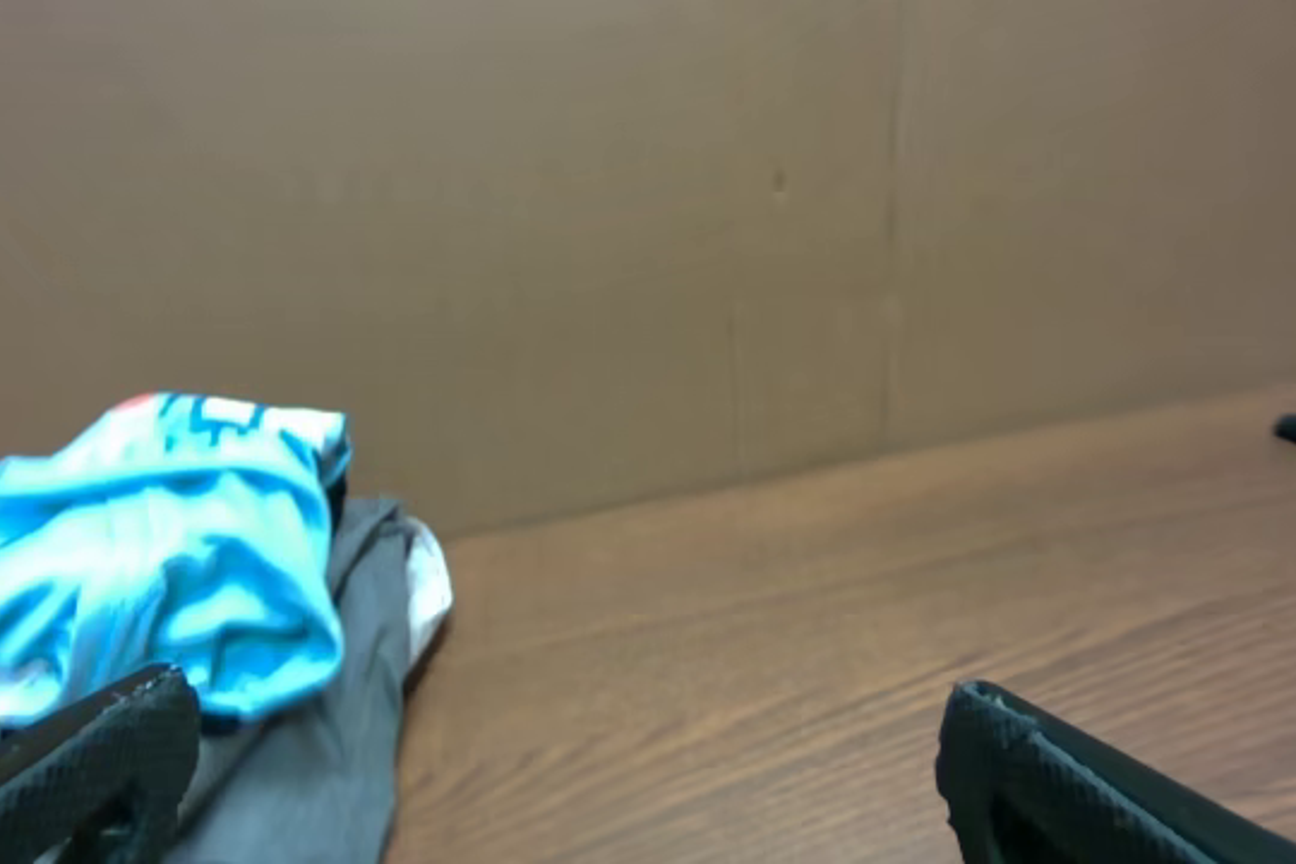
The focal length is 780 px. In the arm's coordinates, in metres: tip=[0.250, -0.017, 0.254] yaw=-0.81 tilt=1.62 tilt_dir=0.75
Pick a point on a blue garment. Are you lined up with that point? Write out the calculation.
Blue garment: pixel (121, 553)
Spot straight below the gripper: below the image
Gap right in the image ≈ -0.197 m
Gap up in the image ≈ 0.201 m
Image right, in the arm's axes = (cos(yaw), sin(yaw)) = (cos(-0.81), sin(-0.81)) = (0.689, -0.724)
Image up, in the arm's axes = (-sin(yaw), cos(yaw)) = (0.724, 0.689)
Move = gap right · image right + gap up · image up = -0.197 · (0.689, -0.724) + 0.201 · (0.724, 0.689) = (0.010, 0.281) m
Target = tip + move = (0.250, -0.017) + (0.010, 0.281) = (0.260, 0.264) m
Length of the move = √(0.010² + 0.281²) = 0.281 m
Lined up (within 0.02 m)? 0.281 ≥ 0.02, so no
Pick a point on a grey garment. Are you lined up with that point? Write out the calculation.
Grey garment: pixel (301, 802)
Spot straight below the gripper: below the image
Gap right in the image ≈ -0.146 m
Gap up in the image ≈ 0.183 m
Image right, in the arm's axes = (cos(yaw), sin(yaw)) = (cos(-0.81), sin(-0.81)) = (0.689, -0.724)
Image up, in the arm's axes = (-sin(yaw), cos(yaw)) = (0.724, 0.689)
Move = gap right · image right + gap up · image up = -0.146 · (0.689, -0.724) + 0.183 · (0.724, 0.689) = (0.032, 0.232) m
Target = tip + move = (0.250, -0.017) + (0.032, 0.232) = (0.282, 0.215) m
Length of the move = √(0.032² + 0.232²) = 0.234 m
Lined up (within 0.02 m)? 0.234 ≥ 0.02, so no
